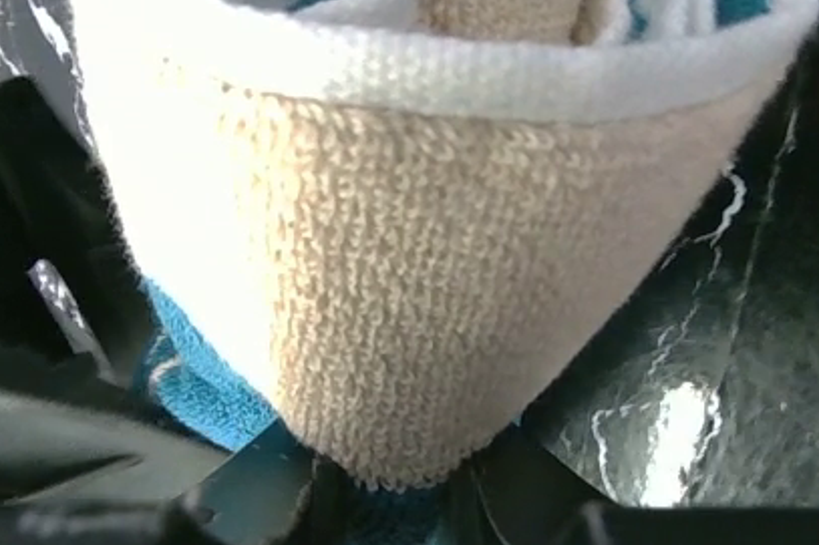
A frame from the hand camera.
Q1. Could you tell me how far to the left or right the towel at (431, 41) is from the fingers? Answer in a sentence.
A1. The side-to-side move that centers the gripper on the towel is 0.004 m right.

